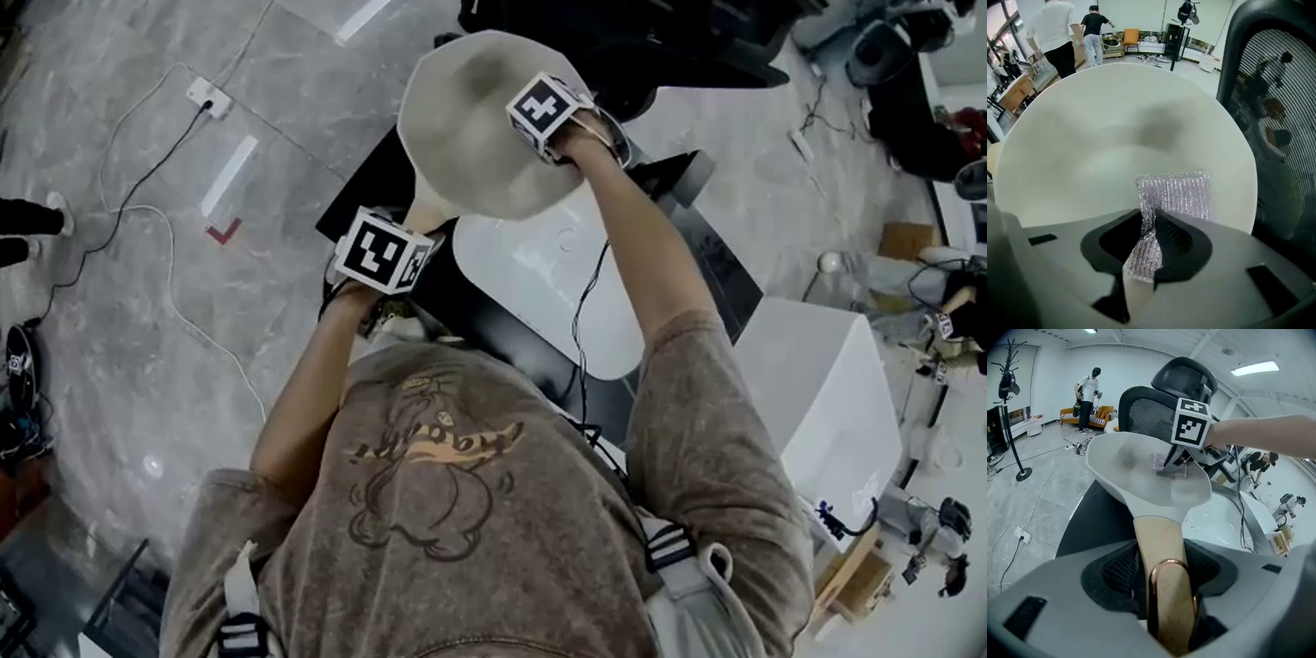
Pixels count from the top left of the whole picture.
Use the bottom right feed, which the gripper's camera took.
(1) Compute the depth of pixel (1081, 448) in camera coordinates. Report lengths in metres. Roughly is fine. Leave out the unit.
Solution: 1.59
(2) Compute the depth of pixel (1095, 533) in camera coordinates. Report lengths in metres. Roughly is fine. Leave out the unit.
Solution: 0.16
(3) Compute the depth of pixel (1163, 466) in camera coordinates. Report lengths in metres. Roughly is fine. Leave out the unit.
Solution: 0.30
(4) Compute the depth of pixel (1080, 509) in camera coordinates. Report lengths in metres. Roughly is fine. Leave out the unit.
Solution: 0.18
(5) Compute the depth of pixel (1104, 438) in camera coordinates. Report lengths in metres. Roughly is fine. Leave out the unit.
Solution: 0.21
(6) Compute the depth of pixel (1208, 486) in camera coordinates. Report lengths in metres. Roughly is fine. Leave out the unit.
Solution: 0.22
